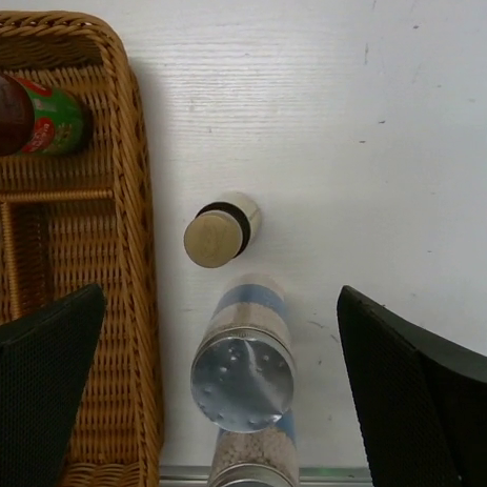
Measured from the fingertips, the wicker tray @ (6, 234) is 236mm away.
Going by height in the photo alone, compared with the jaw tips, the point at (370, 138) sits higher.
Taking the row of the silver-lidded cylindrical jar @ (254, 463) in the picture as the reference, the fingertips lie above it.
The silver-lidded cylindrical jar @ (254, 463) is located 146mm from the end effector's fingertips.
